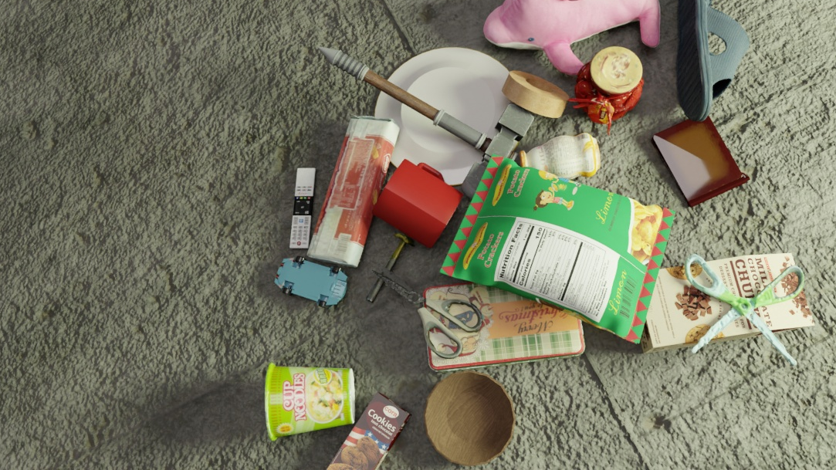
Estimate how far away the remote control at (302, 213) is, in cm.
105.0
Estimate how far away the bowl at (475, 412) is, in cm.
91.6
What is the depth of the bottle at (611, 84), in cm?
99.7
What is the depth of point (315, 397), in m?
0.876
